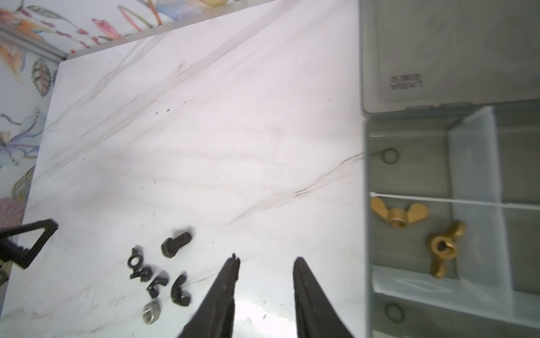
1. From where the camera sits, does the spot at (x=86, y=197) lie nearer than the spot at (x=269, y=166)?
no
2. From where the camera sits, does the spot at (x=345, y=315) lie nearer than the spot at (x=166, y=162)?
yes
3. From where the camera sits, does the spot at (x=162, y=58) lie nearer than the spot at (x=454, y=135)?
no
4. How far from the camera would you say the spot at (x=41, y=206) is? In millimetres, please. Just the number.
483
5. Estimate the true distance between the spot at (x=166, y=162) and the spot at (x=345, y=315). In millimetres, please. Just the number.
322
